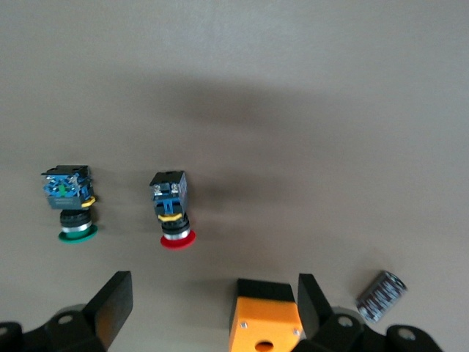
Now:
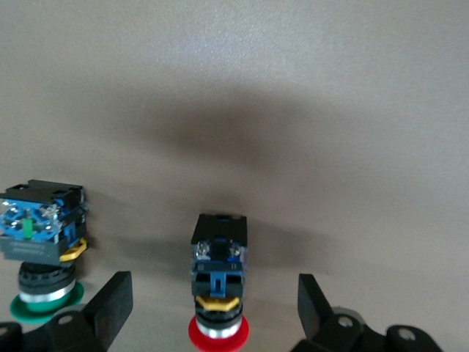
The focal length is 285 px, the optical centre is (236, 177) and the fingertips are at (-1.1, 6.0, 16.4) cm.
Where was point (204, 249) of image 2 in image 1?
[158, 188]
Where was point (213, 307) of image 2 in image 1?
[167, 219]
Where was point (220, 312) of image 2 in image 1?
[173, 223]
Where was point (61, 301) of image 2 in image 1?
[85, 232]
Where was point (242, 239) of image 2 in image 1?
[177, 180]
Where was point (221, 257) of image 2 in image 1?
[167, 191]
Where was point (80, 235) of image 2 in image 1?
[90, 193]
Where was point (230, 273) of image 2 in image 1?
[173, 200]
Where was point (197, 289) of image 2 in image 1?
[158, 211]
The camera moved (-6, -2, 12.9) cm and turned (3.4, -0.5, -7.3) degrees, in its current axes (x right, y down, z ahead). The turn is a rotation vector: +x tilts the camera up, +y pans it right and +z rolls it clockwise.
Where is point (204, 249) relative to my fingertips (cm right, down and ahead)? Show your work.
Same point in image 1: (158, 188)
Lens distortion: small
With the camera's turn undone = (158, 188) rotated by (-3.4, 0.5, 7.3) degrees = (159, 195)
Disparity in y = 195 - 249 = -54 px
Pixels from centre = 195 - 177 = 18 px
Depth = (focal length * move down - pixels from centre * move ahead) / disparity = (285 * (-2) - 18 * 12.9) / (-54) = (-570 - 232.2) / (-54) = -802.2 / (-54) = 14.9 cm
Right of the camera = (x - centre x) * depth / focal length = (204 - 236) * 14.9 / 285 = -1.7 cm
Down from the camera = (y - centre y) * depth / focal length = (249 - 177) * 14.9 / 285 = 3.8 cm
Offset = (right, down, depth) - fingertips = (-1.7, 3.8, 14.9) - (-1.1, 6.0, 16.4) = (-0.6, -2.2, -1.5) cm
Would the fingertips close on that exact spot? no
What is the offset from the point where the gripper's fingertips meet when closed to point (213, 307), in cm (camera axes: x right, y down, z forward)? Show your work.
Same point in image 1: (167, 219)
Lens distortion: small
With the camera's turn undone = (167, 219) rotated by (-3.4, 0.5, 7.3) degrees = (163, 227)
Disparity in y = 227 - 307 = -80 px
Pixels from centre = 227 - 177 = 50 px
Depth = (focal length * move down - pixels from centre * move ahead) / disparity = (285 * (-2) - 50 * 12.9) / (-80) = (-570 - 645) / (-80) = -1215 / (-80) = 15.2 cm
Right of the camera = (x - centre x) * depth / focal length = (213 - 236) * 15.2 / 285 = -1.2 cm
Down from the camera = (y - centre y) * depth / focal length = (307 - 177) * 15.2 / 285 = 6.9 cm
Offset = (right, down, depth) - fingertips = (-1.2, 6.9, 15.2) - (-1.1, 6.0, 16.4) = (-0.1, 0.9, -1.2) cm
Would the fingertips close on that exact spot? yes
